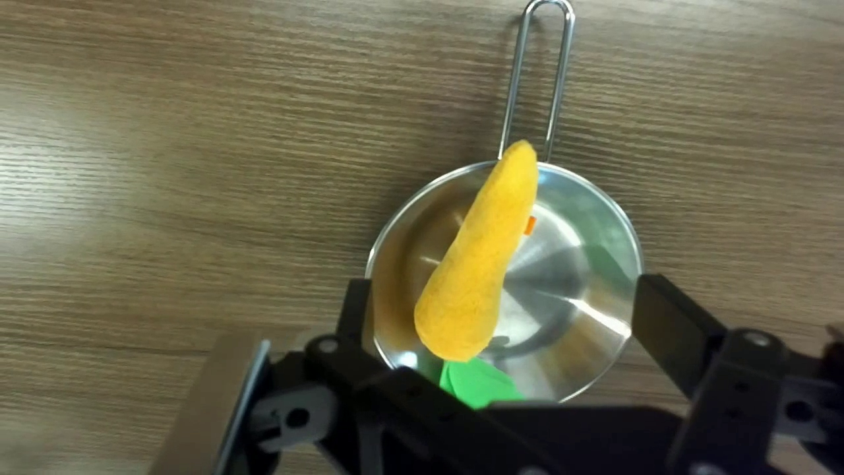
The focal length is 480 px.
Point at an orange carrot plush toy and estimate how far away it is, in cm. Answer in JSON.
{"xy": [480, 260], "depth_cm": 20.5}
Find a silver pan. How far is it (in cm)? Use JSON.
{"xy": [554, 276], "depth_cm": 25.6}
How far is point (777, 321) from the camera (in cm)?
27.2
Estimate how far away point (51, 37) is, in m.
0.23
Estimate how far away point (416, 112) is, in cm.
23.5
